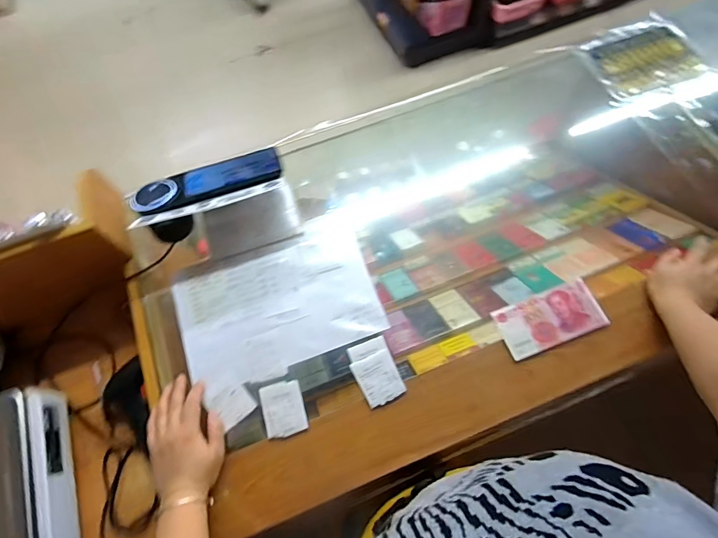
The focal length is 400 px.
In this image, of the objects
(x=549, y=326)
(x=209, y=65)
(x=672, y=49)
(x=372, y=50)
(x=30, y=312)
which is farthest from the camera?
(x=209, y=65)

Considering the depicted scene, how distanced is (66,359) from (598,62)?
3.755 ft

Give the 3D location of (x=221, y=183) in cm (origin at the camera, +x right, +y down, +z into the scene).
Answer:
(-23.0, -14.2, 67.1)

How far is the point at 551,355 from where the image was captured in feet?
1.921

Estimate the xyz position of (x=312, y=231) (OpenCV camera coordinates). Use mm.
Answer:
(-78, -62, 669)

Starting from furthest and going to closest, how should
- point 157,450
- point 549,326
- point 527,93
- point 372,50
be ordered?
1. point 372,50
2. point 527,93
3. point 549,326
4. point 157,450

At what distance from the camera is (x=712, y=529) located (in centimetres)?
22.6

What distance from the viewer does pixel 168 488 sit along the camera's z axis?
1.612 feet

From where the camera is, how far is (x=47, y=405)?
2.001 feet

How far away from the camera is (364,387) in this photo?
57.0 centimetres

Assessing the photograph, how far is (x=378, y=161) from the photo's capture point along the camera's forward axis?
4.179 ft

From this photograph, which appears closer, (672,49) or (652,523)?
(652,523)

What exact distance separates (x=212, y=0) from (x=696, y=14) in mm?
2333

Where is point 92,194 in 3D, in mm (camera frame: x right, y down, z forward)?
(-407, -115, 611)

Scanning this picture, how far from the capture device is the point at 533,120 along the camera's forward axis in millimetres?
1050

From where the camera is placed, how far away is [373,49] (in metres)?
2.034

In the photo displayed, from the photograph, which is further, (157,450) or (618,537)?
(157,450)

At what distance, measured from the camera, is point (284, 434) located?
548 mm

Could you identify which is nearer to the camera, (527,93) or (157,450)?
(157,450)

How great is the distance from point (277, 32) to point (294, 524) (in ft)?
7.948

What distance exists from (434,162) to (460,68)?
0.880m

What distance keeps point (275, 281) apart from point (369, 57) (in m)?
1.765

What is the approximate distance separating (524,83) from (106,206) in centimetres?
96.9
